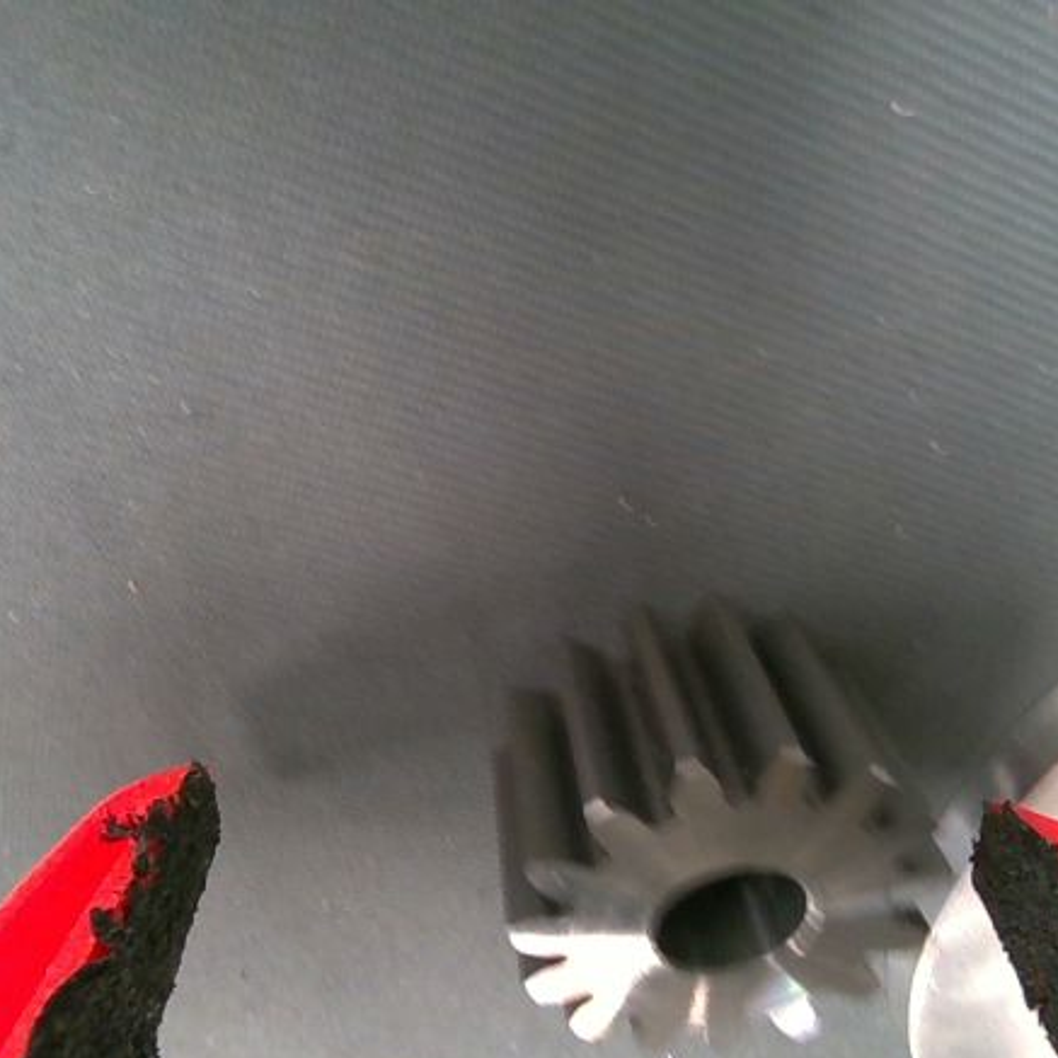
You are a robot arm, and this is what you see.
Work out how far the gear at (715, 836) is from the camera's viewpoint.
Approximately 3.1 inches.

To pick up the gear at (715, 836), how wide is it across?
Looks like 1.5 inches.

